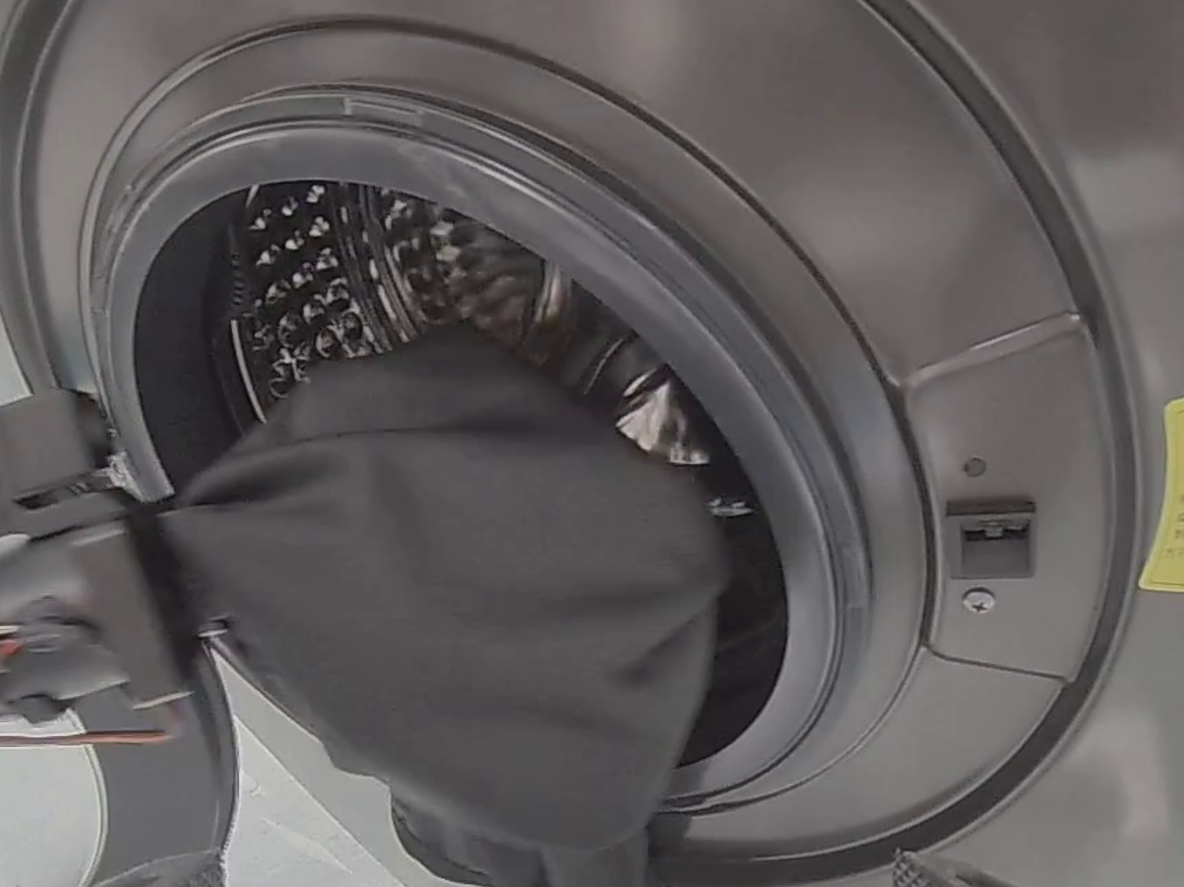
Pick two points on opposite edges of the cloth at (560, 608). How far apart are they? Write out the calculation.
Physical span ≈ 11.7 cm
Opposite edges: (381, 779), (693, 482)
Span in the image = √((693 - 381)² + (779 - 482)²) = 431 px
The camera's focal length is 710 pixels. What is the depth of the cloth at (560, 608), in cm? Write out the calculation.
Distance from the camera = focal length · physical span / span in the image = 710 · 11.7 / 431 = 19.3 cm
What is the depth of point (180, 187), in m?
0.193
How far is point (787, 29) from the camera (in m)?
0.108
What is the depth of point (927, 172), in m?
0.113
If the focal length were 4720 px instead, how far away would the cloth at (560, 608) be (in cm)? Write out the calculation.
Distance from the camera = focal length · physical span / span in the image = 4720 · 11.7 / 431 = 128.1 cm
